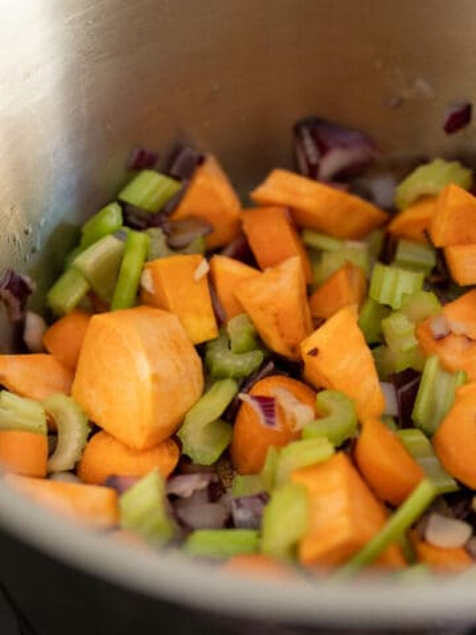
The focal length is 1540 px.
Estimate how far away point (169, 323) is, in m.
0.423
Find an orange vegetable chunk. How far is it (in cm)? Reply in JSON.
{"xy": [138, 375], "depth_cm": 40.4}
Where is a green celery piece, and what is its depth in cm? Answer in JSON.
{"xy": [390, 529], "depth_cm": 36.1}
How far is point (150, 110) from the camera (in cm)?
46.4
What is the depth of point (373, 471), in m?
0.388
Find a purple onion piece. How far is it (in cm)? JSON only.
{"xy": [331, 150], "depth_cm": 47.8}
